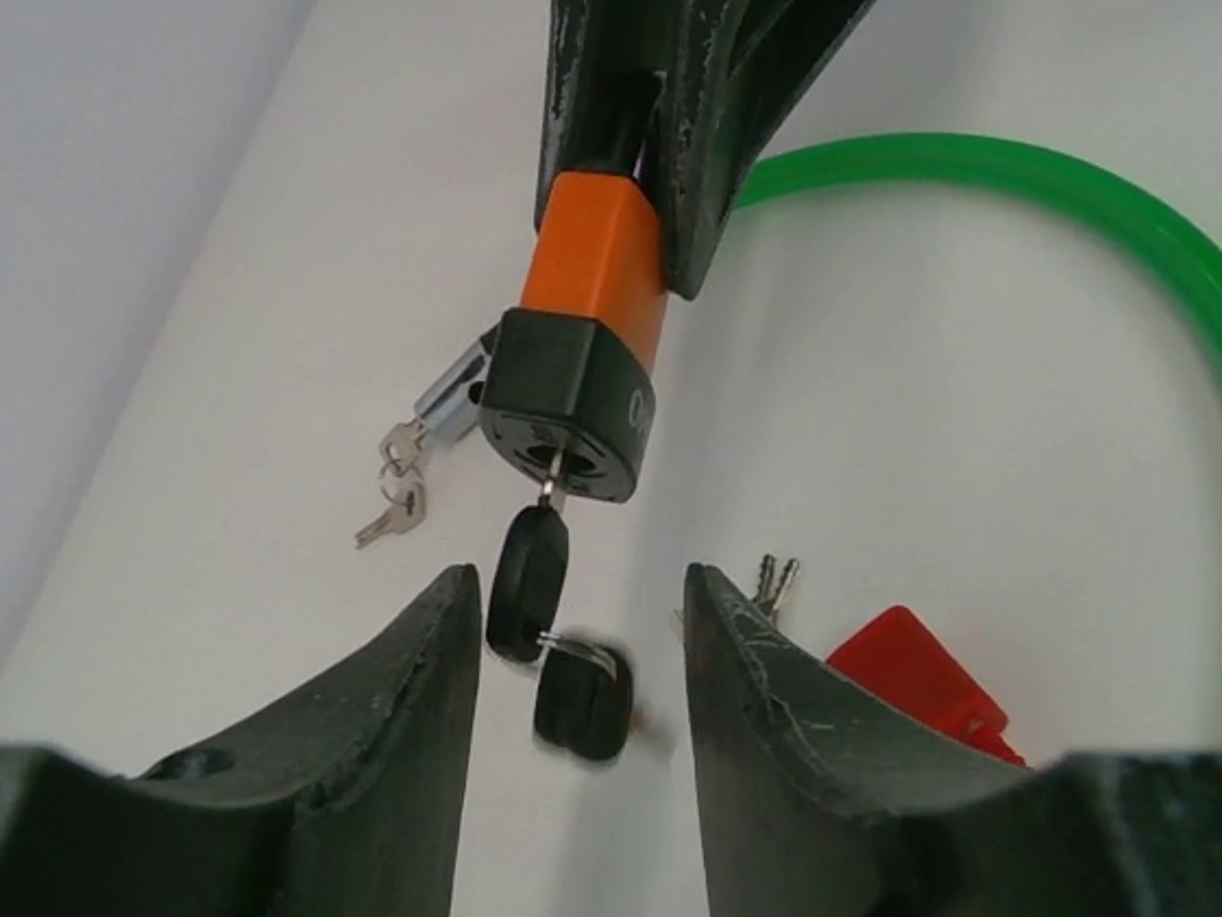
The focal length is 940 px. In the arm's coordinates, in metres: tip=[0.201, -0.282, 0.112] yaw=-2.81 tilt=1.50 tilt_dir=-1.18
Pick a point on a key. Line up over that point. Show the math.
Key: at (532, 576)
Spot straight below the gripper: (581, 581)
Gap right in the image ≈ 0.002 m
Gap up in the image ≈ -0.005 m
Image right, in the arm's axes = (cos(yaw), sin(yaw)) = (cos(-2.81), sin(-2.81)) = (-0.946, -0.326)
Image up, in the arm's axes = (-sin(yaw), cos(yaw)) = (0.326, -0.946)
Move = gap right * image right + gap up * image up = 0.002 * (-0.946, -0.326) + (-0.005) * (0.326, -0.946) = (-0.004, 0.004) m
Goal = tip + move = (0.201, -0.282) + (-0.004, 0.004) = (0.197, -0.278) m
Distance to move = sqrt((-0.004)^2 + 0.004^2) = 0.006 m
Lined up before the move (within 0.02 m)? 0.006 < 0.02, so yes
